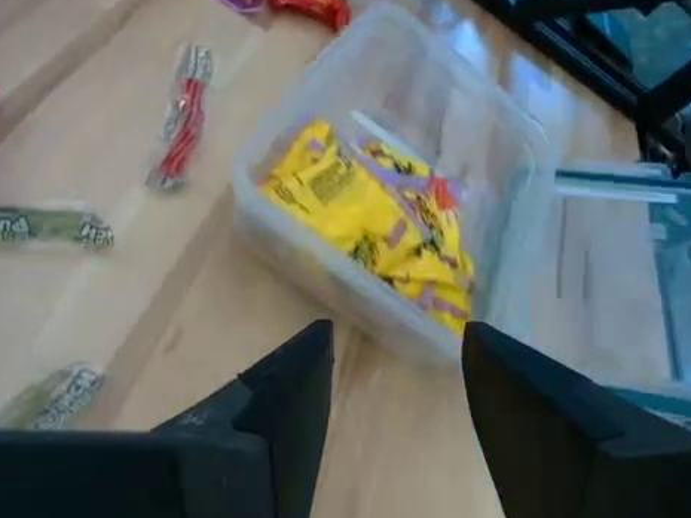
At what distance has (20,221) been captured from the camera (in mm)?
237

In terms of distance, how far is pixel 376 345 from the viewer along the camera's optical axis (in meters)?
0.299

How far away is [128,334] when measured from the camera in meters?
0.237

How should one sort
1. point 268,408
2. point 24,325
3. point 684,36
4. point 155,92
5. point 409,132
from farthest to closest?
point 684,36 > point 409,132 > point 155,92 > point 24,325 > point 268,408

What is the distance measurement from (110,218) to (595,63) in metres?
0.585

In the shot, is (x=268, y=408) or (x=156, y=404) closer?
(x=268, y=408)

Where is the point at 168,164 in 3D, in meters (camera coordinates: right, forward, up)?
(-0.106, 0.290, 0.057)

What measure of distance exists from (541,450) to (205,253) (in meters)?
0.234

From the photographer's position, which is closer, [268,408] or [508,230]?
[268,408]

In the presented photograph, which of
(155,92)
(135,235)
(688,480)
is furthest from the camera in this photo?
(155,92)

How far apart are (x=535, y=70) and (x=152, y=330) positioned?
515 millimetres

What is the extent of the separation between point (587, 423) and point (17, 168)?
283mm

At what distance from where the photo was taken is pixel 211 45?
0.349m

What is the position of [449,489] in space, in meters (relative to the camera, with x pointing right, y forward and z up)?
(0.060, 0.275, -0.133)

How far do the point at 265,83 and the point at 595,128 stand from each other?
40.7 cm

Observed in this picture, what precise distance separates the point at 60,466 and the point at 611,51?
723 millimetres

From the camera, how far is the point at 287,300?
0.934 ft

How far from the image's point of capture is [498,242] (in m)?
0.396

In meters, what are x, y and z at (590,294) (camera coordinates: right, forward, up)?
(0.217, 0.418, -0.032)

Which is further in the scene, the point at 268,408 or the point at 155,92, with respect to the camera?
the point at 155,92

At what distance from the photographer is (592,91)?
1.936 ft

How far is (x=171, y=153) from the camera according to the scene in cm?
29.4

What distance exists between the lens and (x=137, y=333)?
239 mm
